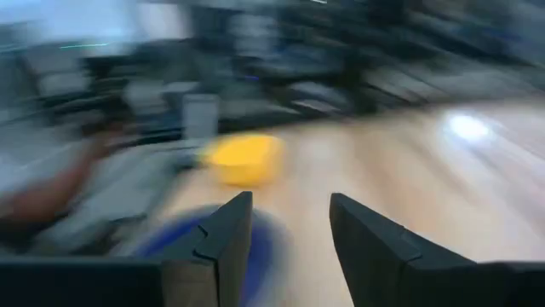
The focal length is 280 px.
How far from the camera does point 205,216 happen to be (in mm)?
297

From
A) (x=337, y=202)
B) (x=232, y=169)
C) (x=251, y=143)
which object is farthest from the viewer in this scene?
(x=251, y=143)

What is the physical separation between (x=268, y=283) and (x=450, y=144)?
16.23 inches

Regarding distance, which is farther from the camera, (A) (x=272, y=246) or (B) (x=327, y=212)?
(B) (x=327, y=212)

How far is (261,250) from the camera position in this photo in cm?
24.1

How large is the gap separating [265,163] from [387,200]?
18.9cm

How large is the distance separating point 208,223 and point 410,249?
0.051 meters

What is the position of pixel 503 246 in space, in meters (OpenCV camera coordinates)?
(0.227, 0.089, 0.266)

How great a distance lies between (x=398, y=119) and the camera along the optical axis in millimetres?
601

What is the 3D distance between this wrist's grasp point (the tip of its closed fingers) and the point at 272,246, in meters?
0.147

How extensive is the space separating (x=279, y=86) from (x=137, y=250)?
1.625 feet

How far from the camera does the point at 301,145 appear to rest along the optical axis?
570 mm

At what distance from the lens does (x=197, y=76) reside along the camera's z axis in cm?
64.6

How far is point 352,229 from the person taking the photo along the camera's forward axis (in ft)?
0.273

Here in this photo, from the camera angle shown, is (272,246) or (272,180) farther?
(272,180)

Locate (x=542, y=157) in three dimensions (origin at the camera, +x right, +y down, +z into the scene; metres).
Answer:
(0.380, 0.003, 0.383)

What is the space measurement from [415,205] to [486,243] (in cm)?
8.2

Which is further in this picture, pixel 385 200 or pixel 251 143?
pixel 251 143

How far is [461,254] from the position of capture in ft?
0.871

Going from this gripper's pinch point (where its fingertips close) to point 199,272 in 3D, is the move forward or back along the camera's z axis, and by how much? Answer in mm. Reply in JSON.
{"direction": "back", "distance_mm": 59}

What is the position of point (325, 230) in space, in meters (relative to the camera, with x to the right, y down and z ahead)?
(0.065, 0.090, 0.329)

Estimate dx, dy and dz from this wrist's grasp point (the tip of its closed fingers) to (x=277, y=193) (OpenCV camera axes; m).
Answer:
(-0.001, 0.040, 0.314)

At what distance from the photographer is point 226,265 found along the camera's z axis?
69 mm

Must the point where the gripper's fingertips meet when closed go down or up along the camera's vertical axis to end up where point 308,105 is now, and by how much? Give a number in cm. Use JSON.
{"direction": "up", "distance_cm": 13.9}

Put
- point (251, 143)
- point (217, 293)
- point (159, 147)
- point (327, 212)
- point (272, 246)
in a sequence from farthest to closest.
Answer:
1. point (159, 147)
2. point (251, 143)
3. point (327, 212)
4. point (272, 246)
5. point (217, 293)

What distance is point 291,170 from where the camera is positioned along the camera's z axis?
0.481 m

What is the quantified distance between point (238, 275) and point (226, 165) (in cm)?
35.7
